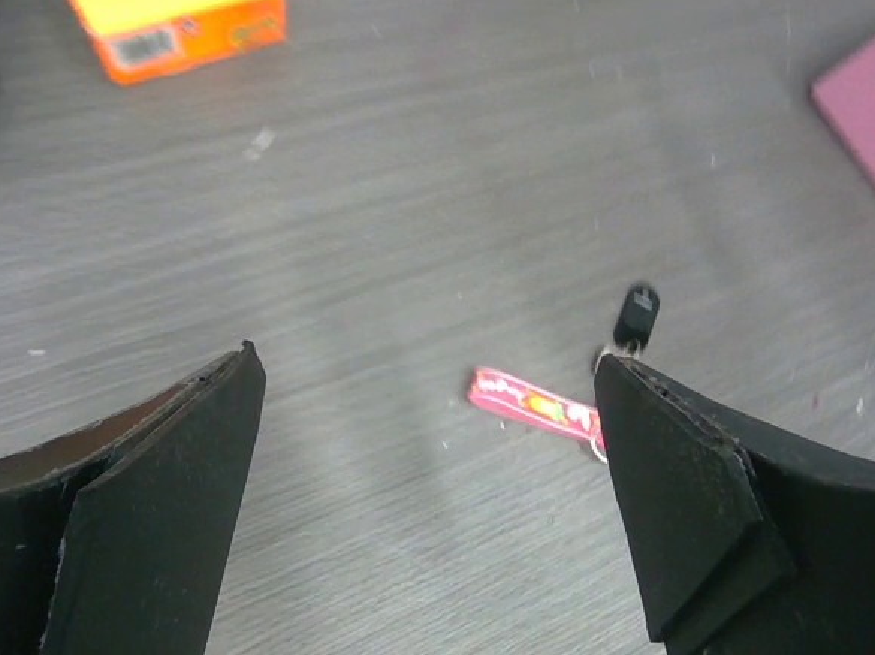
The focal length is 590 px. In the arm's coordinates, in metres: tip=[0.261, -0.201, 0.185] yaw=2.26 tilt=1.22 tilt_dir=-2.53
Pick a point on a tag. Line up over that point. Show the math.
Tag: pixel (497, 392)
Where the gripper would land: (364, 438)
Error right in the image ≈ 0.070 m
Error up in the image ≈ 0.025 m
Image right, in the arm's axes = (cos(yaw), sin(yaw)) = (cos(2.26), sin(2.26)) = (-0.636, 0.772)
Image up, in the arm's axes = (-sin(yaw), cos(yaw)) = (-0.772, -0.636)
Move = error right * image right + error up * image up = 0.070 * (-0.636, 0.772) + 0.025 * (-0.772, -0.636) = (-0.064, 0.038) m
New position = tip + move = (0.261, -0.201) + (-0.064, 0.038) = (0.197, -0.163) m
Length of the move = sqrt((-0.064)^2 + 0.038^2) = 0.074 m
Lined up before moving (within 0.02 m)? 0.074 >= 0.02, so no
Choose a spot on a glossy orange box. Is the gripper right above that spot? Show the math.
Glossy orange box: pixel (165, 5)
Where the gripper would land: (364, 438)
Error right in the image ≈ -0.120 m
Error up in the image ≈ 0.214 m
Image right, in the arm's axes = (cos(yaw), sin(yaw)) = (cos(2.26), sin(2.26)) = (-0.636, 0.772)
Image up, in the arm's axes = (-sin(yaw), cos(yaw)) = (-0.772, -0.636)
Move = error right * image right + error up * image up = -0.120 * (-0.636, 0.772) + 0.214 * (-0.772, -0.636) = (-0.089, -0.229) m
New position = tip + move = (0.261, -0.201) + (-0.089, -0.229) = (0.172, -0.430) m
Length of the move = sqrt((-0.089)^2 + (-0.229)^2) = 0.246 m
Lined up (within 0.02 m)? 0.246 >= 0.02, so no
